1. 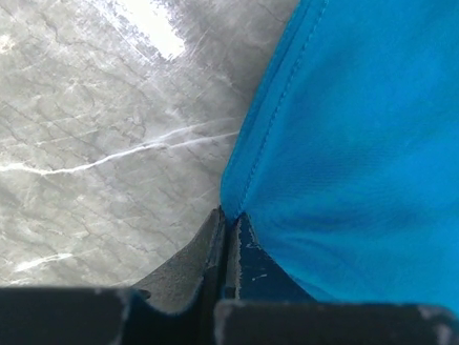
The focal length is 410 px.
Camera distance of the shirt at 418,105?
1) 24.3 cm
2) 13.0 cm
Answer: 2
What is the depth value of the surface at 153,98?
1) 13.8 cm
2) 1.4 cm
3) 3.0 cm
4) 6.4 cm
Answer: 1
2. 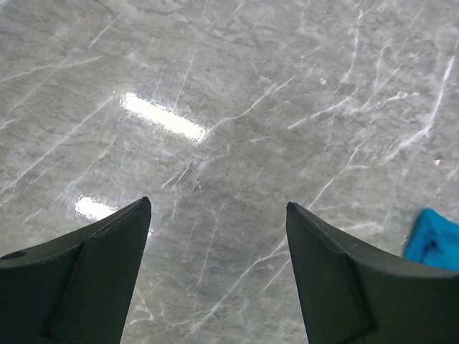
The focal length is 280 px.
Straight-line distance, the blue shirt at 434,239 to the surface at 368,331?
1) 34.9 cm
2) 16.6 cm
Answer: 1
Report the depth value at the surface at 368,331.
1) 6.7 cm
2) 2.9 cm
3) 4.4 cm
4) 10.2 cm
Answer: 1
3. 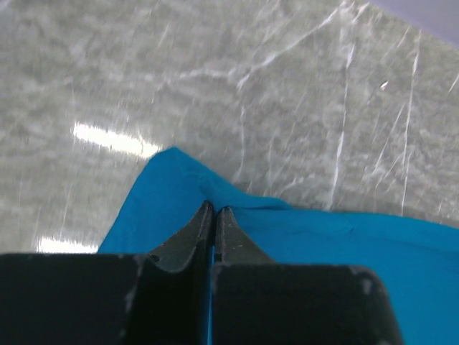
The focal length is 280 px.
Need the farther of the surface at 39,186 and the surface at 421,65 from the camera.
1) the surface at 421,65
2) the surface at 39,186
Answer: 1
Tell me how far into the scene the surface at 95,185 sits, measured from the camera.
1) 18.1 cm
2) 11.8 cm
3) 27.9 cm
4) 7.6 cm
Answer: 3
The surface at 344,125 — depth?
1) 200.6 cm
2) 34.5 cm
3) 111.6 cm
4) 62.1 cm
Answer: 2
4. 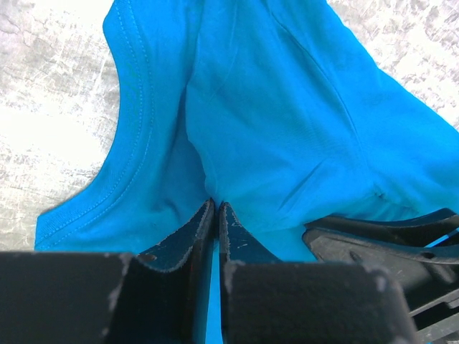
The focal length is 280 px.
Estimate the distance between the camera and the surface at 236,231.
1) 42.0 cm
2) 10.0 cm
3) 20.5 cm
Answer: 2
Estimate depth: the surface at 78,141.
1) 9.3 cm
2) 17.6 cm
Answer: 2
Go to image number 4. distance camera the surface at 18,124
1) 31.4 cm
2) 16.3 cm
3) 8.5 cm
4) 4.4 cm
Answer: 2
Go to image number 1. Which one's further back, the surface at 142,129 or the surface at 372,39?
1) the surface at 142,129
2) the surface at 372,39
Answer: 1
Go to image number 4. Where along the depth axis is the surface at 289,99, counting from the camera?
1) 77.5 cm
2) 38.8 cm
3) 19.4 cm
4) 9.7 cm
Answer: 3
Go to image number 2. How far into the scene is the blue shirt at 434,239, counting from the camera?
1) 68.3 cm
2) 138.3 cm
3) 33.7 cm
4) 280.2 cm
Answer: 3
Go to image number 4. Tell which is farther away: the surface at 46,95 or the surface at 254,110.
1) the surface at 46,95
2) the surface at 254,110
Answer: 2
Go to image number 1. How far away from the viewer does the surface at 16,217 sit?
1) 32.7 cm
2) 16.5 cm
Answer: 2
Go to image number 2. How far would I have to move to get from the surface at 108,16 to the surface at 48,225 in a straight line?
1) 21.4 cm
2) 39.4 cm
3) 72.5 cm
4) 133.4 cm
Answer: 1
